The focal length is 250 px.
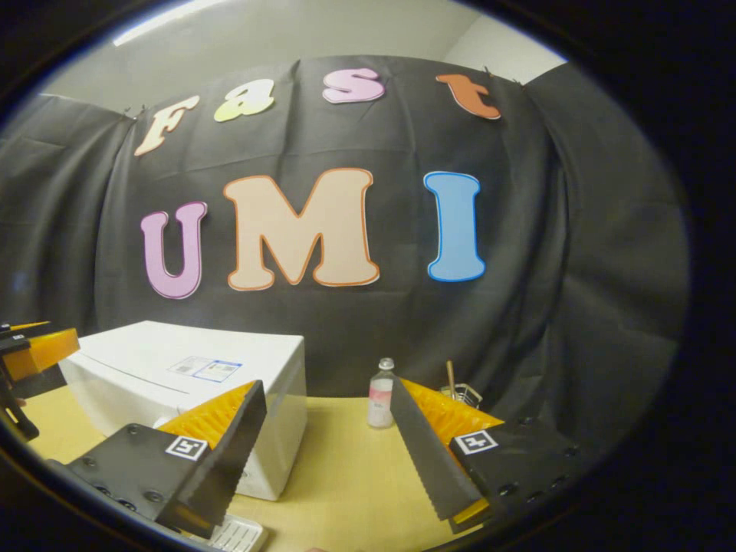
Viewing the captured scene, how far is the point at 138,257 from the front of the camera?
0.539 metres

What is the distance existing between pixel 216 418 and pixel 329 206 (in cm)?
55.4

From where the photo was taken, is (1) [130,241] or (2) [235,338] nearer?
(2) [235,338]

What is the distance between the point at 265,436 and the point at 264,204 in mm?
552

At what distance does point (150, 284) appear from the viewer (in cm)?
54.5

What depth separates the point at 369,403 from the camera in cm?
45.8

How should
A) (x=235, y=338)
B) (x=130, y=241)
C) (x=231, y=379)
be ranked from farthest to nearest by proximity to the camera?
(x=130, y=241) > (x=235, y=338) > (x=231, y=379)

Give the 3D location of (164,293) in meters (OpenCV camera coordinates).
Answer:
(-0.598, 0.056, 0.549)

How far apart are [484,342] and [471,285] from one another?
19.2 centimetres

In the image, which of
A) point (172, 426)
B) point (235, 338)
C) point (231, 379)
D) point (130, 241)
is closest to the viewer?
point (172, 426)

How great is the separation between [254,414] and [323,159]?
2.071 ft

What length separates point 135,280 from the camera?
0.539 metres

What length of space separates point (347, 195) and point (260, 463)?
0.605 meters

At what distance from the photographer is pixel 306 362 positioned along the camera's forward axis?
578mm

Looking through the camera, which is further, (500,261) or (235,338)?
(500,261)

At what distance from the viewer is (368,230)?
22.65 inches

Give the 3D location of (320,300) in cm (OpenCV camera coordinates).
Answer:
(-11.0, 6.7, 57.2)

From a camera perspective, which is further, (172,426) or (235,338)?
(235,338)

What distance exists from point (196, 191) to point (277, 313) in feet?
1.542

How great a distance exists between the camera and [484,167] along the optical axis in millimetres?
596

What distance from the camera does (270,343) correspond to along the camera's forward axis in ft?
1.318

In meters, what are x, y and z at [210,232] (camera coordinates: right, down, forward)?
(-0.410, -0.135, 0.548)

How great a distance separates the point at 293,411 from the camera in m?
0.341
